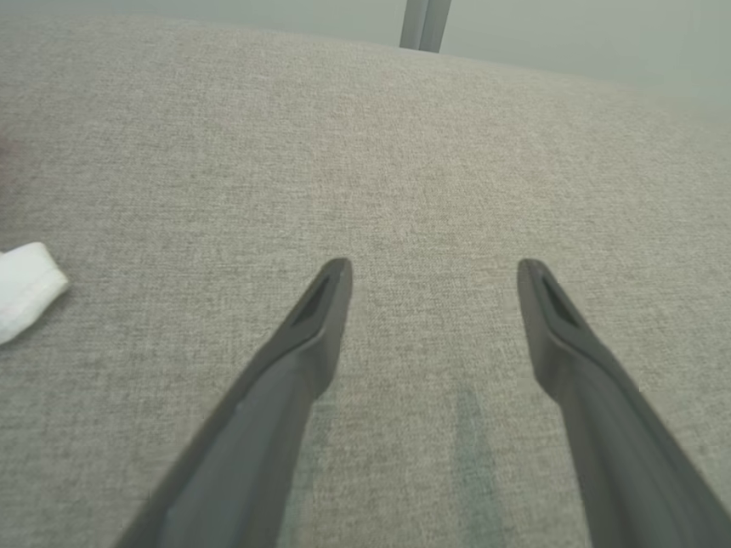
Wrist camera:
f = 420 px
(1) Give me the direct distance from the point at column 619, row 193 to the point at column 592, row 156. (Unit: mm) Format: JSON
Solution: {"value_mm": 33}
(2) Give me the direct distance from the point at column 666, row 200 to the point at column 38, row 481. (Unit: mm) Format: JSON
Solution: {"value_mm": 286}
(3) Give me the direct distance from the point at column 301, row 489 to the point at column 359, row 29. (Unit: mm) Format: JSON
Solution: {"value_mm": 630}
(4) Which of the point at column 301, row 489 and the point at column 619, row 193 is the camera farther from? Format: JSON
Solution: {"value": "point at column 619, row 193"}
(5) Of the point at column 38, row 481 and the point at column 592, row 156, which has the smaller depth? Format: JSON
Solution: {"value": "point at column 38, row 481"}
